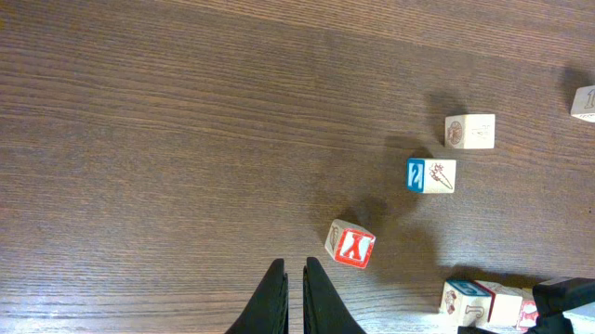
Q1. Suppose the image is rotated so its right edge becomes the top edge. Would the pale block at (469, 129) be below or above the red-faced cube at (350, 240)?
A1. Above

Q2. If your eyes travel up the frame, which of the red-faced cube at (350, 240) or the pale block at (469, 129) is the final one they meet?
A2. The pale block

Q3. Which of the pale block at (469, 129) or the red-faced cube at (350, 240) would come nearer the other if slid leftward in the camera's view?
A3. The pale block

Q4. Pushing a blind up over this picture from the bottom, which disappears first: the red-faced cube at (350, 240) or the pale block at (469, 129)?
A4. The red-faced cube

